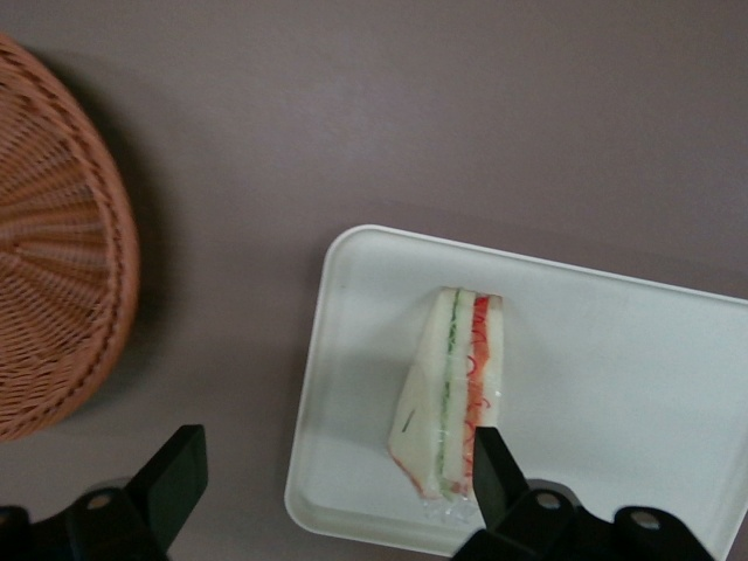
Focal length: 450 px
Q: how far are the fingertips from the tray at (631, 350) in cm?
28.2cm
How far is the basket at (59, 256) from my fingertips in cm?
28.7cm
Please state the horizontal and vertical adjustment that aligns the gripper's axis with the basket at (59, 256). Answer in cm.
left 22.0cm; up 4.6cm
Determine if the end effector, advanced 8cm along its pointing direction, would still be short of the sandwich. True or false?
true
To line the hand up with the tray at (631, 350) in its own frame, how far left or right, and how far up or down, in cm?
right 21.1cm; down 2.8cm
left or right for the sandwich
right
